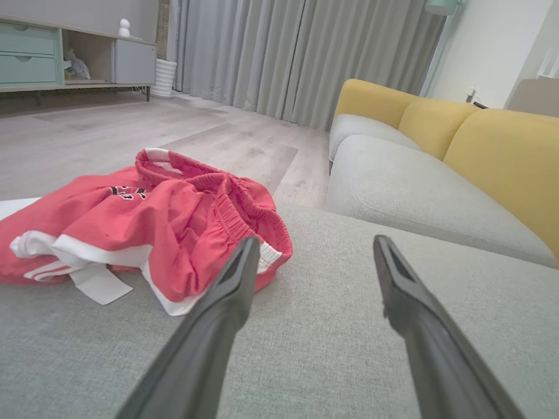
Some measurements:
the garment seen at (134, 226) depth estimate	21.0 centimeters
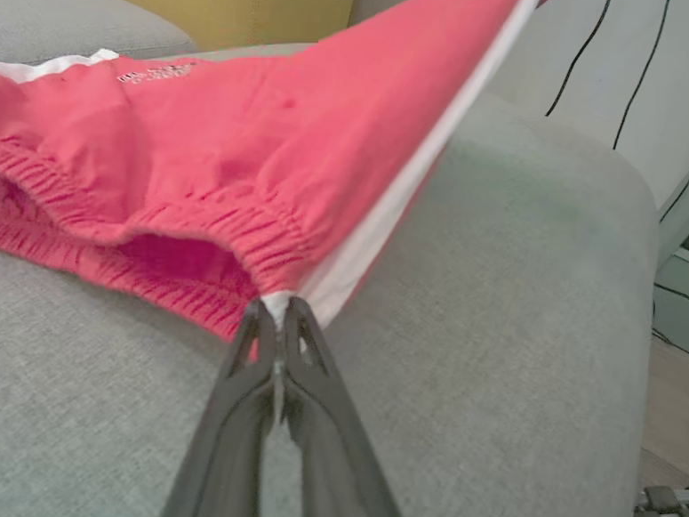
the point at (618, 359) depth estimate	23.8 centimeters
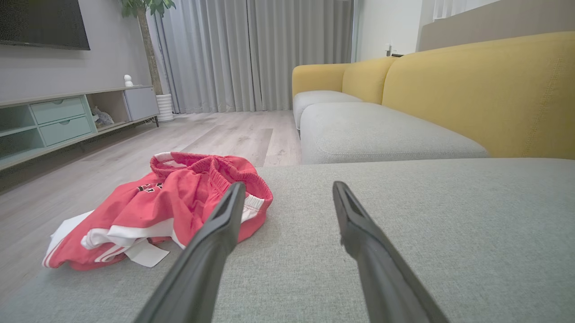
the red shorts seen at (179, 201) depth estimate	22.9 centimeters
